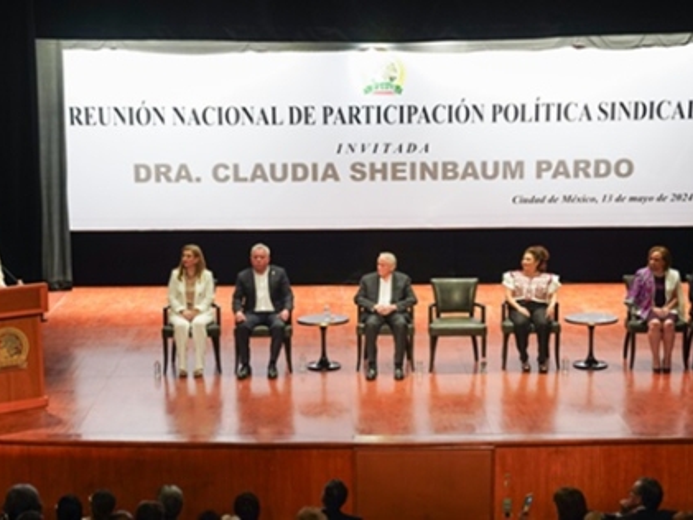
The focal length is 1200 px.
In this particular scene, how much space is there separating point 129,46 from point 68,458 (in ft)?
17.3

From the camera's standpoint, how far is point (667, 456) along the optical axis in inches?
278

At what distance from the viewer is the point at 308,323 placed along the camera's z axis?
8.61 meters

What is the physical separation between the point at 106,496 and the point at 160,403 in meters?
2.53

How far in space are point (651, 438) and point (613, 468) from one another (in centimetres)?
28

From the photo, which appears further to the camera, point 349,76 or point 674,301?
point 349,76

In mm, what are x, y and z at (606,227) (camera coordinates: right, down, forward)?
(2637, -325, 12123)

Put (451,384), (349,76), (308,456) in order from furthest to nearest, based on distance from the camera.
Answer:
1. (349,76)
2. (451,384)
3. (308,456)

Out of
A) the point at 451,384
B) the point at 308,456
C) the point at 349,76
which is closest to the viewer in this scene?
the point at 308,456

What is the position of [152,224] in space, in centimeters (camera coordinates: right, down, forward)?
(-191, -35, 1177)

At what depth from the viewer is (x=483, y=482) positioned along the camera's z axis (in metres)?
7.02

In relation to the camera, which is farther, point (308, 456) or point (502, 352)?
point (502, 352)

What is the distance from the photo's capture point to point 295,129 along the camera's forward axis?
453 inches

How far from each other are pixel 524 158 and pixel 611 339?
94.0 inches

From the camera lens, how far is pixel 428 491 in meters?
7.01

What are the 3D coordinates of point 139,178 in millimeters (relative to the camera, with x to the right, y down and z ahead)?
(-2024, -795, 11673)

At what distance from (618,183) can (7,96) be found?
5908mm

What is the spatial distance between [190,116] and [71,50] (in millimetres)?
1283

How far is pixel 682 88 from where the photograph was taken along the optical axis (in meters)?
11.4

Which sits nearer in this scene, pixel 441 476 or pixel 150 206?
pixel 441 476

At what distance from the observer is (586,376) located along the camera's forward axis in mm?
8710

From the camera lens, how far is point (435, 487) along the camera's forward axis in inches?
277

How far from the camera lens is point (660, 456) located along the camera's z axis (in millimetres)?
7053
